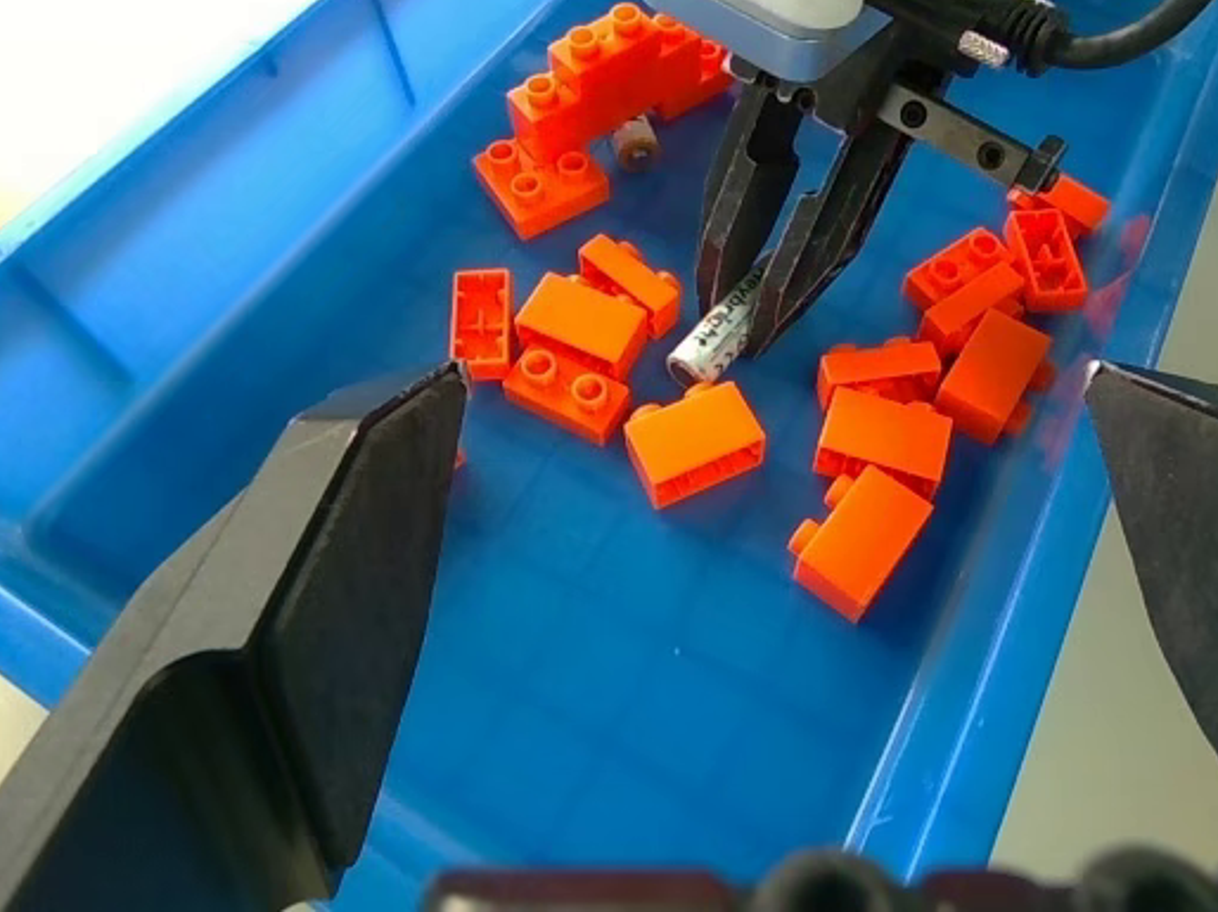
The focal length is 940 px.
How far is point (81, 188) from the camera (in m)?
0.202
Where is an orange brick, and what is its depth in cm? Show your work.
Position in the image: (690, 444)
Edge pixels: (633, 465), (753, 413)
Span in pixels = √((753 - 633)² + (465 - 413)²) = 131 px
Actual span ≈ 3.1 cm
Distance from the camera = focal length · actual span / span in pixels = 940 · 3.1 / 131 = 22.2 cm
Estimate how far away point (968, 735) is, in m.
0.145
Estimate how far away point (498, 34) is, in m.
0.305
